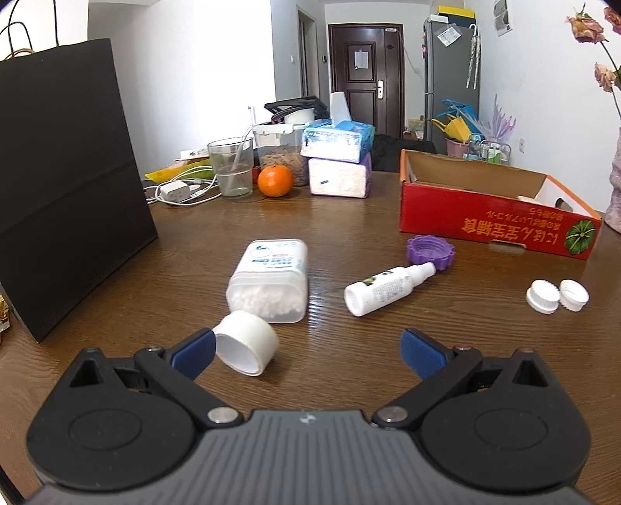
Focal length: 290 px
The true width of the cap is 4.3cm.
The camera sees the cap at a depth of 17.8cm.
